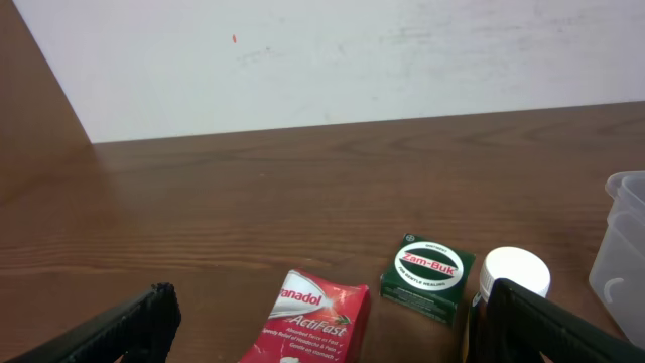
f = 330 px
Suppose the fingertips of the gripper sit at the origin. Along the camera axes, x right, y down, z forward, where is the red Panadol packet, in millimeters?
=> (-5, 68, 133)
